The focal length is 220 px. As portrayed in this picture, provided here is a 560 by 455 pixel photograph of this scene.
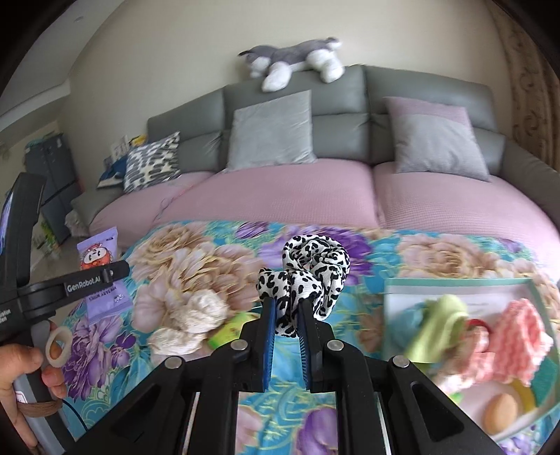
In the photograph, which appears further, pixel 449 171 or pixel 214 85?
pixel 214 85

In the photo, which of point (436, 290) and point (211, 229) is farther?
point (211, 229)

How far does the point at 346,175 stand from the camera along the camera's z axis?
0.684m

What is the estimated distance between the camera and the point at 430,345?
15.2 cm

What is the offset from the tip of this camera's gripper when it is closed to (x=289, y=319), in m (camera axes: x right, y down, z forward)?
(0.002, 0.005, -0.010)

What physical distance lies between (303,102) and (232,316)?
93.8cm

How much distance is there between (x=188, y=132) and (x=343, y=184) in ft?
3.589

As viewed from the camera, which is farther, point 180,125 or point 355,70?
point 180,125

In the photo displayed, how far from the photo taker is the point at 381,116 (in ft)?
2.569

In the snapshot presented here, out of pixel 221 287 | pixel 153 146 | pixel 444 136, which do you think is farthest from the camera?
pixel 153 146

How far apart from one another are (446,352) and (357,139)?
0.921 meters

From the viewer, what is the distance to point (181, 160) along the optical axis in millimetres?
1138

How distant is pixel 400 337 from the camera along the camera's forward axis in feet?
0.617

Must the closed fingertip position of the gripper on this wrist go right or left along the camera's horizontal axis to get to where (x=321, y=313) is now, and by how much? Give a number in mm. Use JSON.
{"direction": "right", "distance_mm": 23}

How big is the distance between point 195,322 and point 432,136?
889 mm

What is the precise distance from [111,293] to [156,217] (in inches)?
26.91

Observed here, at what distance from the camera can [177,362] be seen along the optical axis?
63 millimetres

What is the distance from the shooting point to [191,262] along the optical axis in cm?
40.2

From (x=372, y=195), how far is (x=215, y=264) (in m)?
0.486

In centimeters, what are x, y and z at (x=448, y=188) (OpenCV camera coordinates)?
(49.8, -17.9, 49.5)

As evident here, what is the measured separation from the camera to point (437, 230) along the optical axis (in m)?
0.401

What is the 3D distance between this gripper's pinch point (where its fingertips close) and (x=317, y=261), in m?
0.039

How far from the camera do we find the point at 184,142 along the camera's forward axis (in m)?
1.153

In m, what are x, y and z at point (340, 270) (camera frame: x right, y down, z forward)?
(0.038, 0.015, 0.142)

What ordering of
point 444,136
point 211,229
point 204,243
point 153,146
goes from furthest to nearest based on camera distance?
1. point 153,146
2. point 444,136
3. point 211,229
4. point 204,243

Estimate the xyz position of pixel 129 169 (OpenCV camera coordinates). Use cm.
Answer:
(-96.0, -48.2, 102.1)

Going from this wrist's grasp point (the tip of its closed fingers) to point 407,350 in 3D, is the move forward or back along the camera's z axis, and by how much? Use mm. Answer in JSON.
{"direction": "forward", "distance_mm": 35}
